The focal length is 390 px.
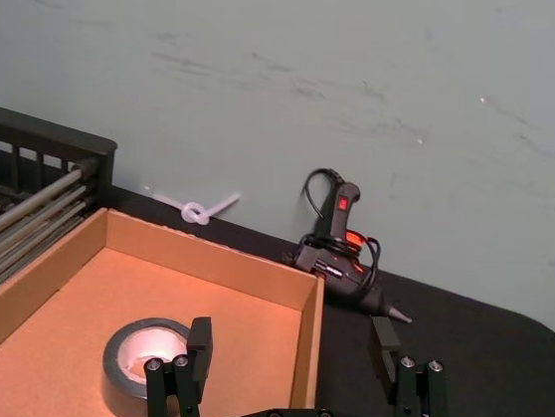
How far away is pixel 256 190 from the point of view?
422 millimetres

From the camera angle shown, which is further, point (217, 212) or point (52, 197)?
point (217, 212)

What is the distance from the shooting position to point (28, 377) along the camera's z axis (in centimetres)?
23.2

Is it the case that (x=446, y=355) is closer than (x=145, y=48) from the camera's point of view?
Yes

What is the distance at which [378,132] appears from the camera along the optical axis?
1.232 ft

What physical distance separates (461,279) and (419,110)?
0.639 ft

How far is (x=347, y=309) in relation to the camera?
364 mm

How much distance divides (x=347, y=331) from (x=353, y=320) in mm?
16

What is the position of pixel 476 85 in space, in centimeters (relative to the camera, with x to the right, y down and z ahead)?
(17.7, -11.0, 34.6)

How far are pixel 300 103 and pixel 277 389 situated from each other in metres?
0.251

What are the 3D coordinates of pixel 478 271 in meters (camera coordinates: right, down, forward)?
(0.218, 0.068, 0.422)

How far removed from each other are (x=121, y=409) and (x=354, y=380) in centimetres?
16.4

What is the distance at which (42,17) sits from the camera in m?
0.392

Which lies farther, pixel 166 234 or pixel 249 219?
pixel 249 219

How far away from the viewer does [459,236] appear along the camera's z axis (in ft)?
1.340

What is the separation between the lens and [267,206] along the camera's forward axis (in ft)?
1.406

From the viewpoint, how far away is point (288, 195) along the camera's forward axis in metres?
0.417
